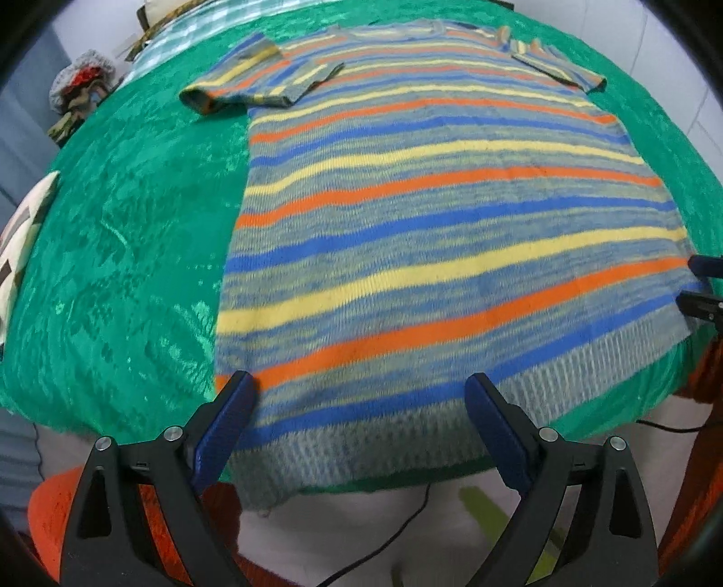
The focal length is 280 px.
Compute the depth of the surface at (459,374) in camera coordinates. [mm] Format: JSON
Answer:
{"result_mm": 100}
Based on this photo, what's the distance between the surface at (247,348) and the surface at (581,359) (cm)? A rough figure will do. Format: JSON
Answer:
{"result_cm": 15}
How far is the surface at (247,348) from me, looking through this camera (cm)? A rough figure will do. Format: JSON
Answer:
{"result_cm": 11}
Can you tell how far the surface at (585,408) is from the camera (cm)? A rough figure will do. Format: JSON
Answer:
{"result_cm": 9}
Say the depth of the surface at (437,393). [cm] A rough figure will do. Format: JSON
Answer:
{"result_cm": 10}
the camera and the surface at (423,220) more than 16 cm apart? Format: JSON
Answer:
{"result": false}
